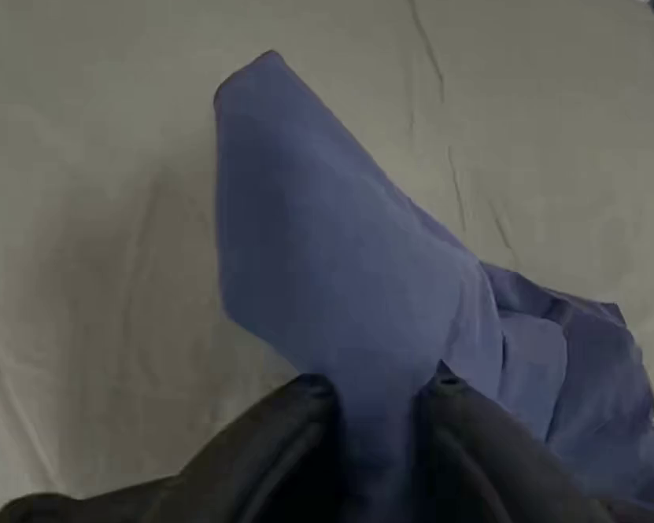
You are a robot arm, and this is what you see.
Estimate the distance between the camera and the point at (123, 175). 25.8 cm
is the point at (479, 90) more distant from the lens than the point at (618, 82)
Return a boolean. false
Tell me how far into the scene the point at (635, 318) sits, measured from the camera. 35.7 cm
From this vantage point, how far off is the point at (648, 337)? 35.7 cm
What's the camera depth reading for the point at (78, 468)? 20.0 cm
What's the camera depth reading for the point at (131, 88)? 27.6 cm
